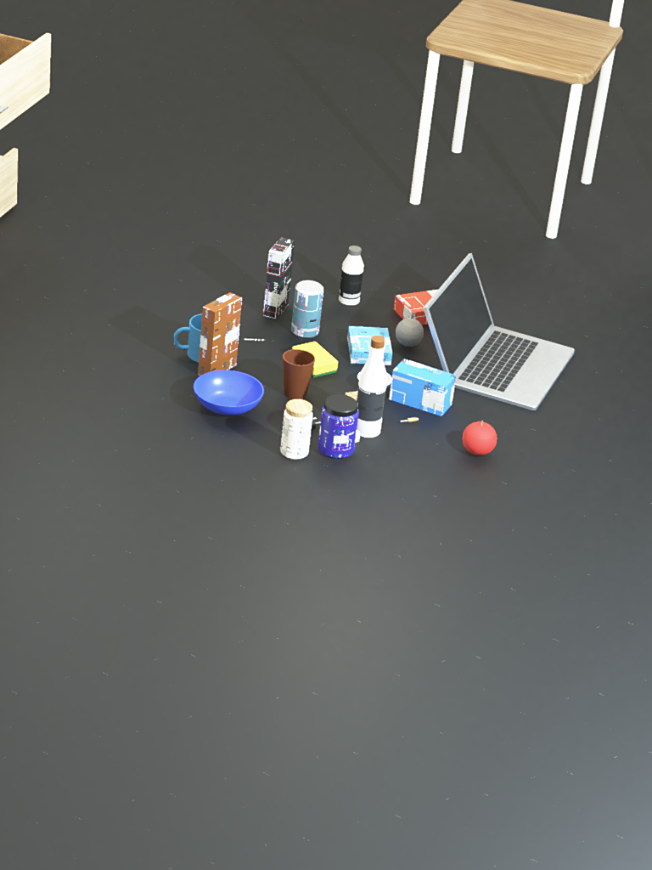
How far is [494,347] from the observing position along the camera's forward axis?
4916 mm

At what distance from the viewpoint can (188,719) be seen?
3693 millimetres

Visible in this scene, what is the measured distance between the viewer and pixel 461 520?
4309mm

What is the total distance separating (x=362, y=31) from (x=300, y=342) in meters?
2.031

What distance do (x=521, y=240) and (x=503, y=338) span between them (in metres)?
0.562

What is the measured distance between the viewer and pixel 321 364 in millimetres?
4734

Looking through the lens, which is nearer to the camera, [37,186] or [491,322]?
[491,322]

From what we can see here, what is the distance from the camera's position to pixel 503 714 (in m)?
3.788

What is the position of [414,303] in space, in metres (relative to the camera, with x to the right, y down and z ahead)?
(0.213, -0.316, 5.004)

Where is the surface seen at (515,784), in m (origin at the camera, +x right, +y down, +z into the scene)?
(0.331, 0.610, 3.630)

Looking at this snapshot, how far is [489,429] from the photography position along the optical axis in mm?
4499

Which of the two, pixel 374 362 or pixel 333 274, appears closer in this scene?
pixel 374 362

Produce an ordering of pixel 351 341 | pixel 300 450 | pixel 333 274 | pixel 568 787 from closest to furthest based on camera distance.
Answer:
1. pixel 568 787
2. pixel 300 450
3. pixel 351 341
4. pixel 333 274

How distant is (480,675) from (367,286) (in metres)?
1.512

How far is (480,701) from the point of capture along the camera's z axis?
3.815 m

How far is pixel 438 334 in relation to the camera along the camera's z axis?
472.9cm

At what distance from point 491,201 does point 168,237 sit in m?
0.927
